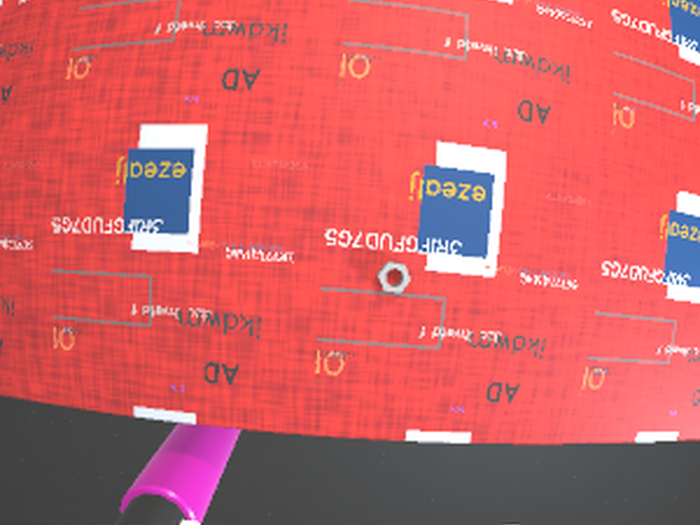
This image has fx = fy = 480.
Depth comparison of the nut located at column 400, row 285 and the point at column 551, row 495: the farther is the point at column 551, row 495.
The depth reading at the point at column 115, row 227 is 430 millimeters.
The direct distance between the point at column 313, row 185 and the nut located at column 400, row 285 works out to 119 millimeters.
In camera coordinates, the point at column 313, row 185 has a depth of 434 millimeters.
